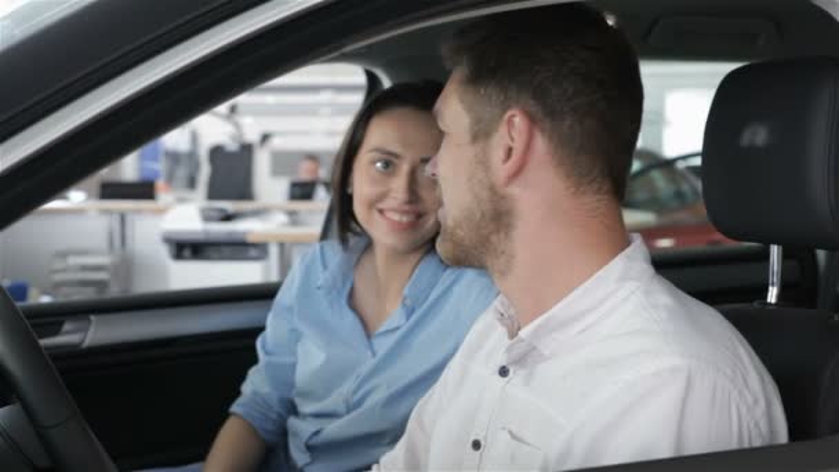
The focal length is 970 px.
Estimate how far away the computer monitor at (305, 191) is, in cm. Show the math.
Edge pixels: (288, 191), (316, 191)
Real size ≈ 22.4 cm
Size in the image = 316 - 288 = 28 px
Distance from the camera = focal length * real size / size in the image = 970 * 22.4 / 28 = 776.0 cm
